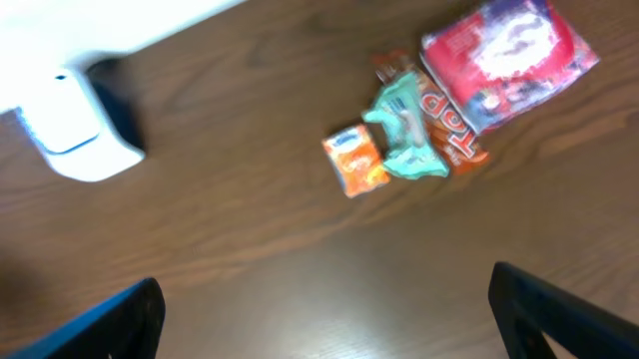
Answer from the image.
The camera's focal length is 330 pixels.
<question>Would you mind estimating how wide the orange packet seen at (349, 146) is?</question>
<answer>Approx. 5.4 centimetres</answer>
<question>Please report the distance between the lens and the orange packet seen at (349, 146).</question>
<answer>Approx. 37.5 centimetres</answer>
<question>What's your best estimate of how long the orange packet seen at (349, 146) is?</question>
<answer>Approx. 7.7 centimetres</answer>
